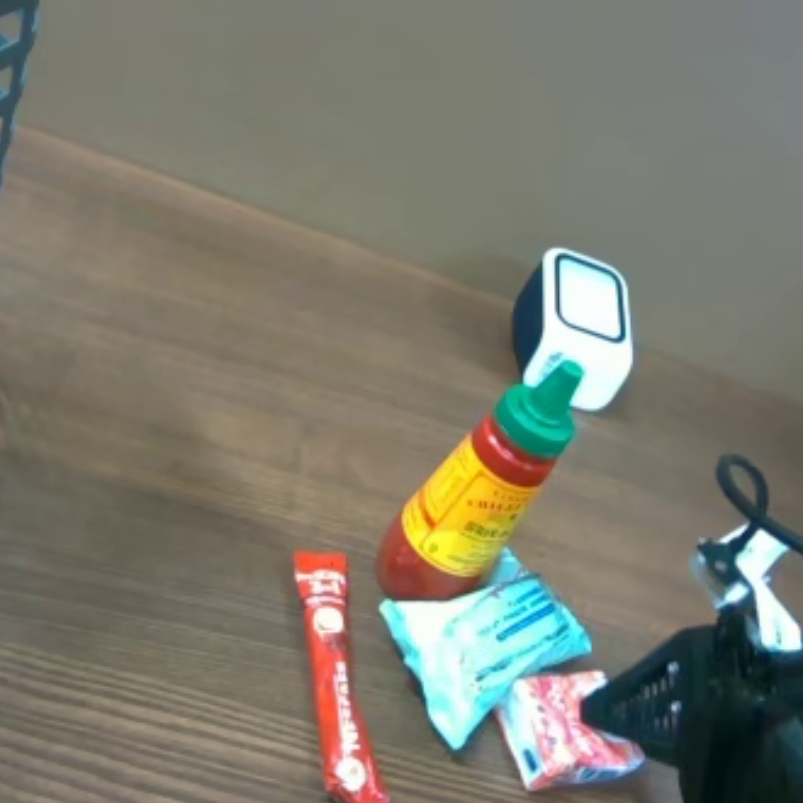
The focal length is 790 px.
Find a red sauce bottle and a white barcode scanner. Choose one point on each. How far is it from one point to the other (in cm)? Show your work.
Red sauce bottle: at (456, 521), depth: about 43.4 cm
White barcode scanner: at (570, 307), depth: about 68.7 cm
Offset in the image plane: about 21.5 cm
Depth offset = 68.7 - 43.4 = 25.3 cm
Distance = sqrt(offset in the image plane^2 + depth offset^2) = sqrt(21.5^2 + 25.3^2) = 33.2 cm
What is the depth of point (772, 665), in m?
0.381
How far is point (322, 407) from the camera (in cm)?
58.6
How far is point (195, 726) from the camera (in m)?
0.385
